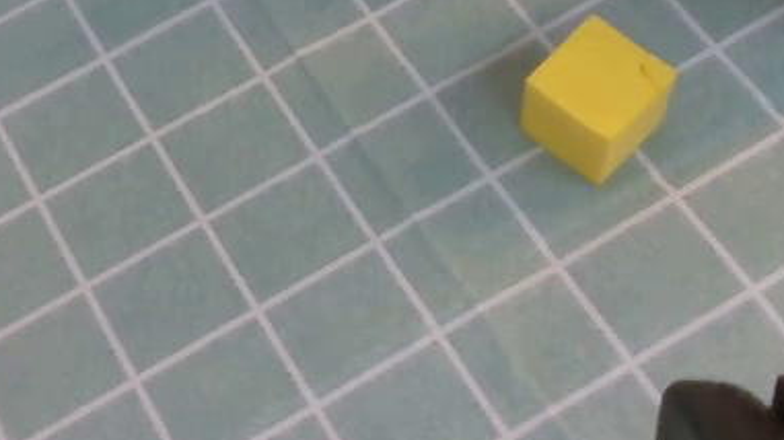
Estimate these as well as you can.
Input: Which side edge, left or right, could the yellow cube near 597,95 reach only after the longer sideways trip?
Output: Left
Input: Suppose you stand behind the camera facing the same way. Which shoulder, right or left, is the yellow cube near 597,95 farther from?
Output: Left
